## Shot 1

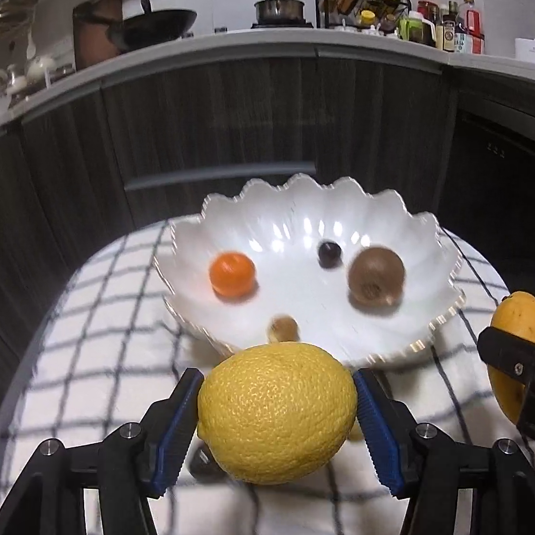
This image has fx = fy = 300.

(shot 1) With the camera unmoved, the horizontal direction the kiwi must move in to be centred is left.
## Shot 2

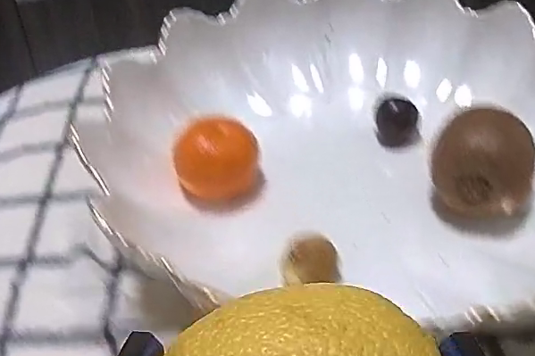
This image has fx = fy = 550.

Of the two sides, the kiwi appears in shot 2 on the right.
